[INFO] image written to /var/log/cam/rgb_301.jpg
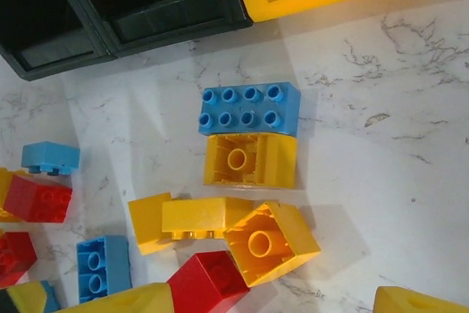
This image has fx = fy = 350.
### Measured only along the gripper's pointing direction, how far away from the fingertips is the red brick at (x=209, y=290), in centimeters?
8.0

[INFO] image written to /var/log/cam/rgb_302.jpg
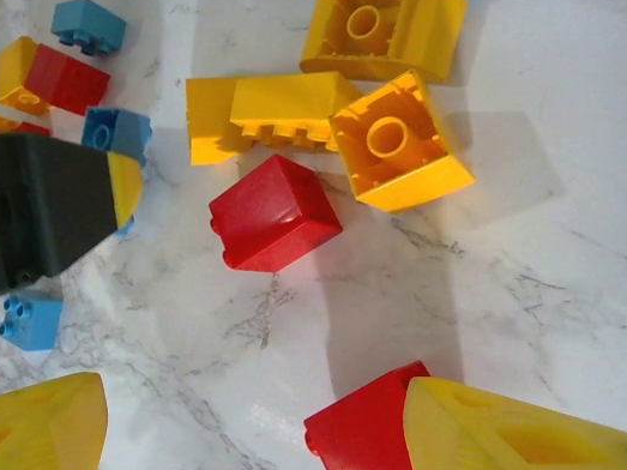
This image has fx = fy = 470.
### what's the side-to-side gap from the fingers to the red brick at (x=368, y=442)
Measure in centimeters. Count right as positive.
+3.5

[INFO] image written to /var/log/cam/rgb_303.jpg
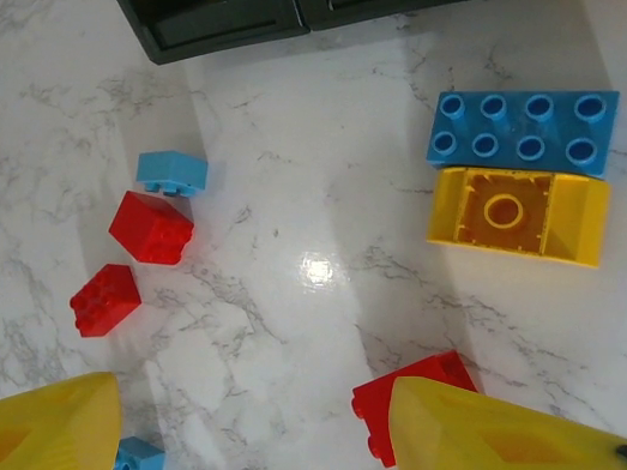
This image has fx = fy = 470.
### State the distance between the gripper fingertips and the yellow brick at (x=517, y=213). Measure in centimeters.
13.7

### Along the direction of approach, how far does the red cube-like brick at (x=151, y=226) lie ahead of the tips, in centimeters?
18.6

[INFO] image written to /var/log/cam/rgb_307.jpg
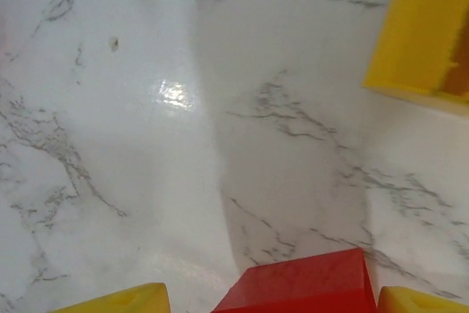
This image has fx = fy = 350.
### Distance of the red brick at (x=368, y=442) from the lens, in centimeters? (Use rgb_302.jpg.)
14.7

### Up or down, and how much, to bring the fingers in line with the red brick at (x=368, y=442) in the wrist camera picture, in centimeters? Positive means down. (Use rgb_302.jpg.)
+5.4

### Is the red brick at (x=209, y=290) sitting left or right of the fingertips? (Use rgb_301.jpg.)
left

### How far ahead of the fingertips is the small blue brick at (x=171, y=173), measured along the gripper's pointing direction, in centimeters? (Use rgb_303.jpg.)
19.9

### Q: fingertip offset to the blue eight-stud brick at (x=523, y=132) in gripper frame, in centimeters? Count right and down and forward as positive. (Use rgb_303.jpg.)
[+10.2, -2.6, +10.9]

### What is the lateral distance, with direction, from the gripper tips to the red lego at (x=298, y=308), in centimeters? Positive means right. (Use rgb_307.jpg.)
+0.6

